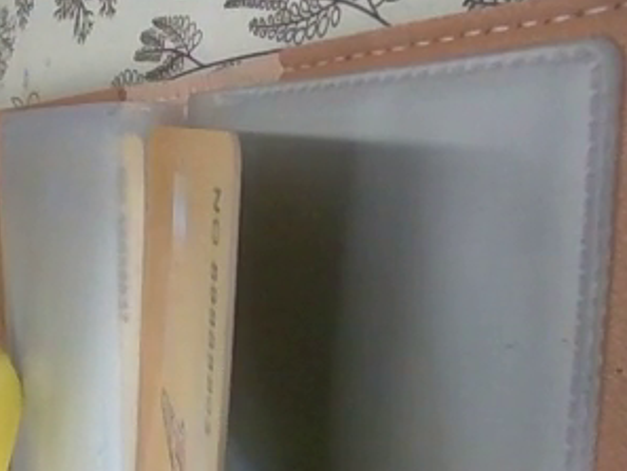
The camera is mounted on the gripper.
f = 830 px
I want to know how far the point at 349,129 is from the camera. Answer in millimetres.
97 mm
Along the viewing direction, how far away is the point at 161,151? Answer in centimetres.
11.1 cm
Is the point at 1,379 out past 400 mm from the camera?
no
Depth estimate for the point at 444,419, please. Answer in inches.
3.4 in
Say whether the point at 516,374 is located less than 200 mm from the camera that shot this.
yes
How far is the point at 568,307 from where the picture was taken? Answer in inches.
3.0 in
